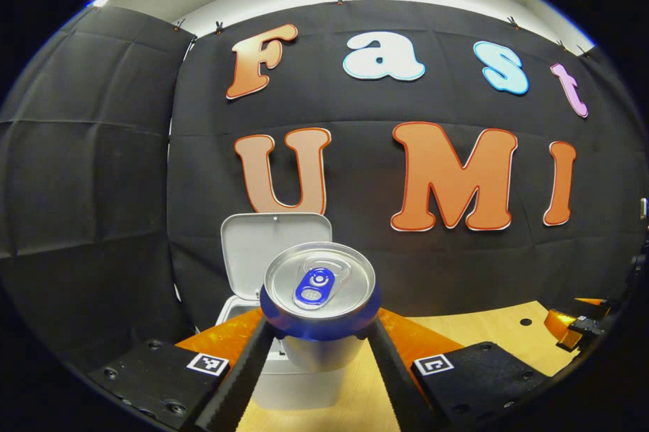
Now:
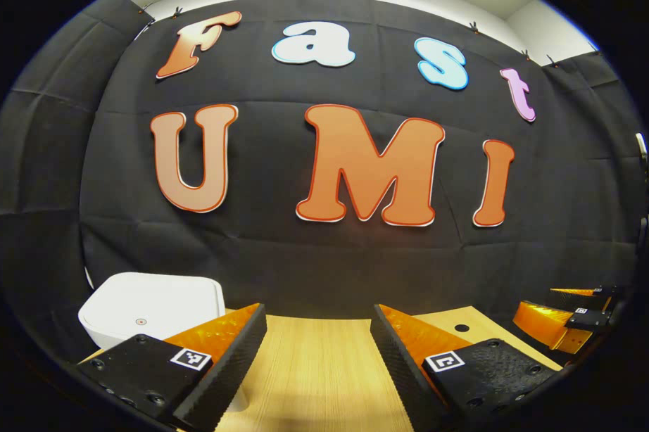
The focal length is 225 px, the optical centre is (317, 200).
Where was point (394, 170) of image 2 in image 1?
[476, 180]
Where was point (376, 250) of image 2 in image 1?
[462, 255]
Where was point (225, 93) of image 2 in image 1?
[308, 113]
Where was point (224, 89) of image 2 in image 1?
[306, 109]
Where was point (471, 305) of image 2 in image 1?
[535, 299]
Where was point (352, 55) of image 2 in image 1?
[421, 66]
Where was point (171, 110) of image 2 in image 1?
[255, 133]
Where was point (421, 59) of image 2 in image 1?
[484, 65]
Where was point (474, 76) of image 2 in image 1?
[531, 77]
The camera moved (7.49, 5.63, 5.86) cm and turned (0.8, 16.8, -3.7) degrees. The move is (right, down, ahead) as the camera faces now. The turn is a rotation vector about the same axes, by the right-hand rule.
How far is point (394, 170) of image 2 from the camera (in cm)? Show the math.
In image 1: (476, 180)
Lens distortion: too large to triangulate
Estimated depth: about 54.2 cm
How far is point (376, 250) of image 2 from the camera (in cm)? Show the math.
In image 1: (462, 255)
Lens distortion: too large to triangulate
Estimated depth: about 58.7 cm
